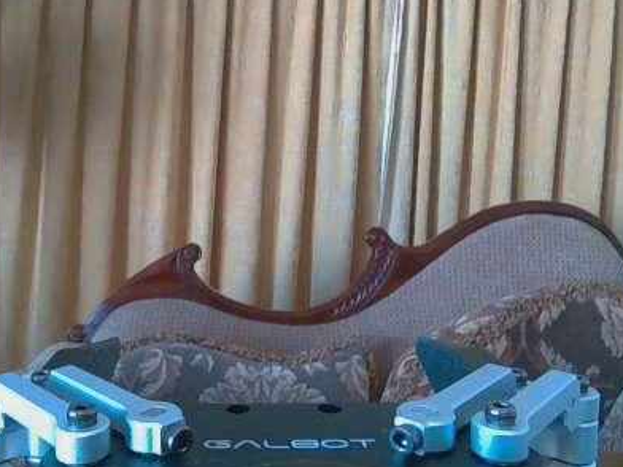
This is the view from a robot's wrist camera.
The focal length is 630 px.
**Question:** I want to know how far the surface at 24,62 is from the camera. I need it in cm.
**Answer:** Approximately 222 centimetres.

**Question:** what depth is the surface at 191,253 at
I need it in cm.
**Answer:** Approximately 183 centimetres.

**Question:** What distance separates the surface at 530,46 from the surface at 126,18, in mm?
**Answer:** Approximately 1581 millimetres.

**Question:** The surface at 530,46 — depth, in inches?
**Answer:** Approximately 100 inches.

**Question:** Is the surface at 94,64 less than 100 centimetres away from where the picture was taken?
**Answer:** No.

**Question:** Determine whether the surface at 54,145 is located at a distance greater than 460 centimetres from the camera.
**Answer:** No.

